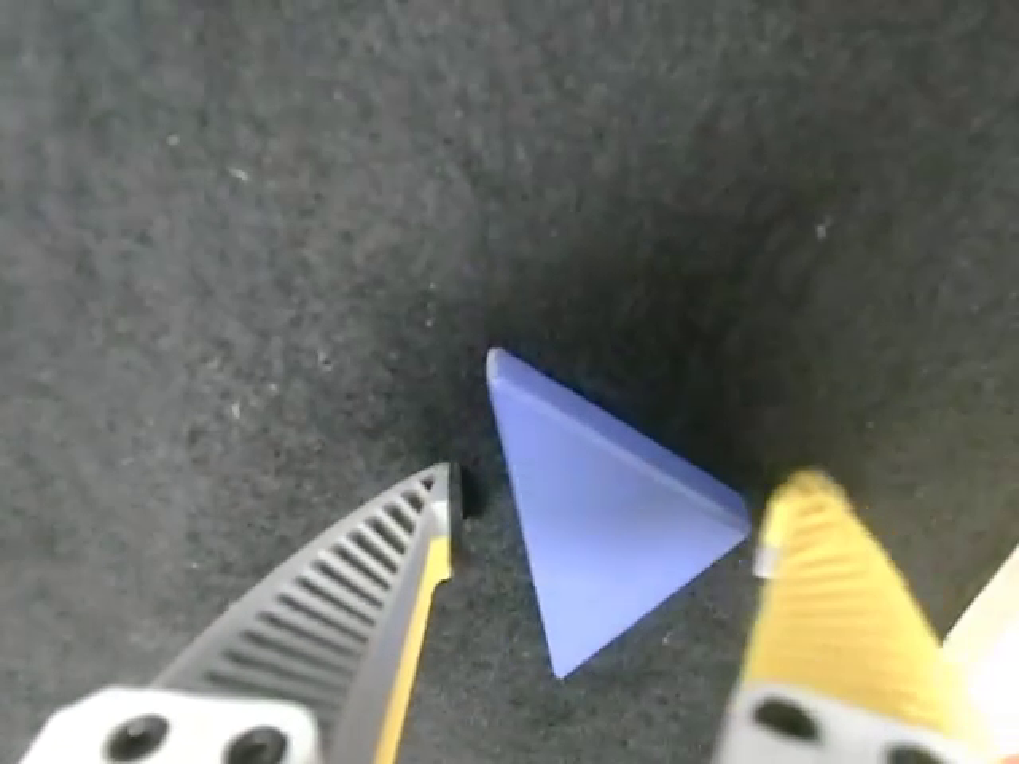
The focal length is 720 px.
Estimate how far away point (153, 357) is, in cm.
9.8
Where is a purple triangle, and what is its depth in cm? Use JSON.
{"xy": [605, 516], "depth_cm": 10.6}
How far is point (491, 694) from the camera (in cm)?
13.8
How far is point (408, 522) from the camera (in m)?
0.103
